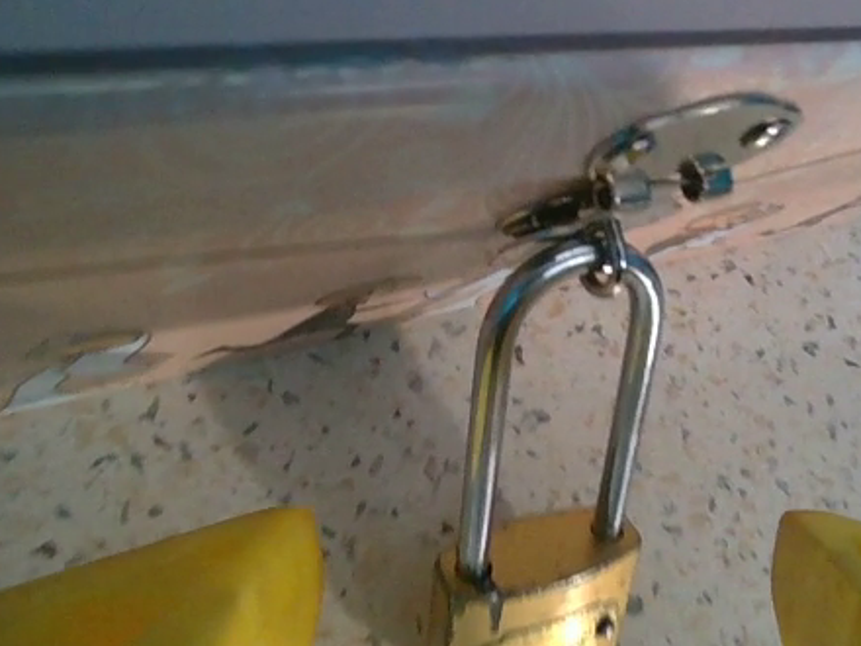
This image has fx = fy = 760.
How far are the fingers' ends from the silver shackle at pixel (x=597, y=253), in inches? 1.5
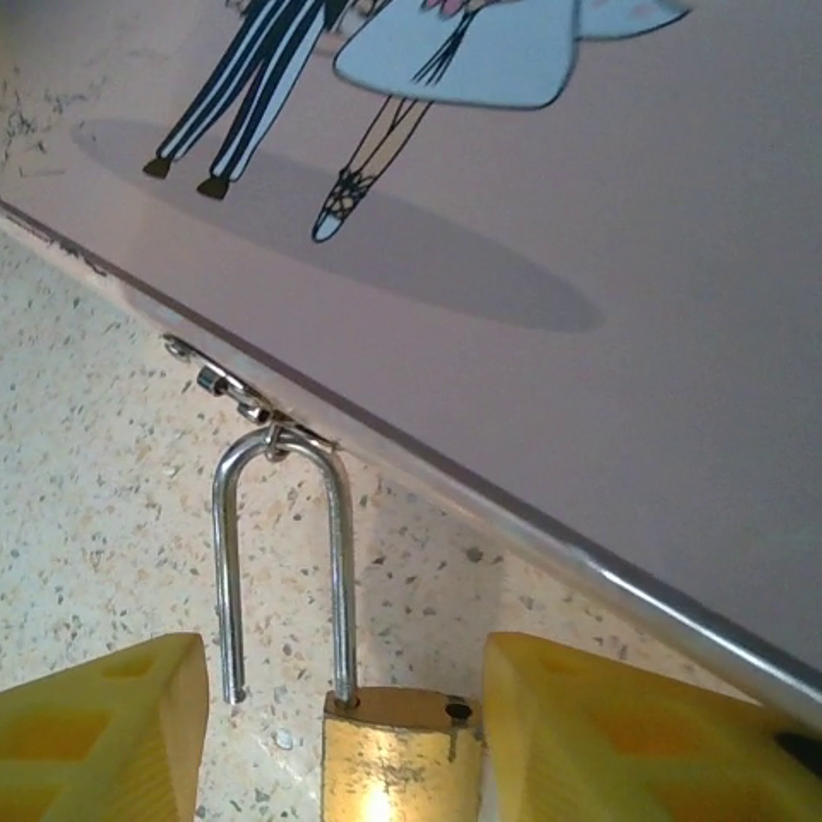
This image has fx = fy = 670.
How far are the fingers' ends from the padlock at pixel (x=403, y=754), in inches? 1.4
